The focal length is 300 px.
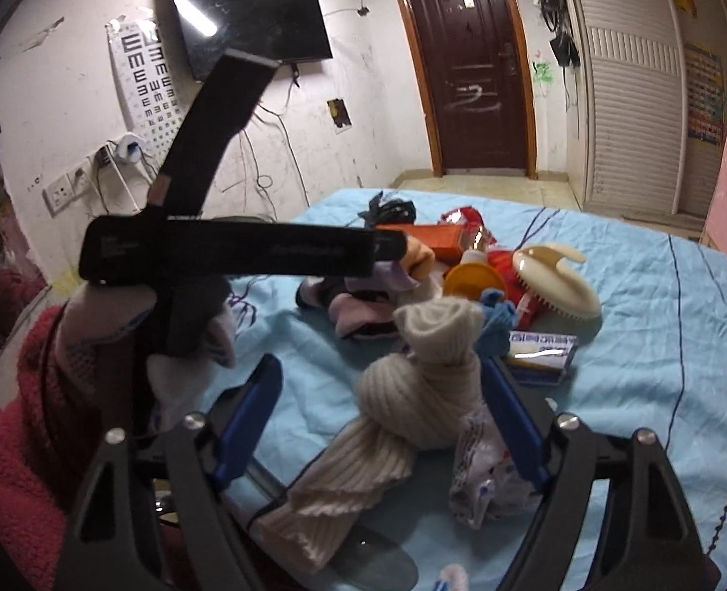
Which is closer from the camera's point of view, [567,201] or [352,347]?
[352,347]

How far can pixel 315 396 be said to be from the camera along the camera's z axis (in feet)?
0.600

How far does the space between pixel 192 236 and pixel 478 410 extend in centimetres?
12.7

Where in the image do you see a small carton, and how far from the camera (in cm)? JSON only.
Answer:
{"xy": [541, 356], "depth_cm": 14.1}

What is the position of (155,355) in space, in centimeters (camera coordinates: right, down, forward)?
(-10.2, 3.0, 12.1)

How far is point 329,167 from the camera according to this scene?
5.322ft

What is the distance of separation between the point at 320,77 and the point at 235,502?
6.088ft

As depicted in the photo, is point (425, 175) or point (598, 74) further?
point (425, 175)

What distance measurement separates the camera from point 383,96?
6.902 feet

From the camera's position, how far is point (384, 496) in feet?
0.410

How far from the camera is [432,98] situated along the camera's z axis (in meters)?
2.041

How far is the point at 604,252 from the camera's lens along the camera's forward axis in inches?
8.43

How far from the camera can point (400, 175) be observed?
252.3 centimetres

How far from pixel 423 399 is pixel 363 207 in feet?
1.046

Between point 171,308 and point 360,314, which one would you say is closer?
point 171,308

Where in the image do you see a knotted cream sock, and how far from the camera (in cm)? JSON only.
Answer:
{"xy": [416, 392], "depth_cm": 11.9}

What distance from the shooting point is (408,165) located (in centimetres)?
251.3

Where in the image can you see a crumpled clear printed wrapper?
(483, 472)

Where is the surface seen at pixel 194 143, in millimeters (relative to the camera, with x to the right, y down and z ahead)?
(-70, -61, 98)

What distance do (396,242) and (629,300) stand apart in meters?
0.189
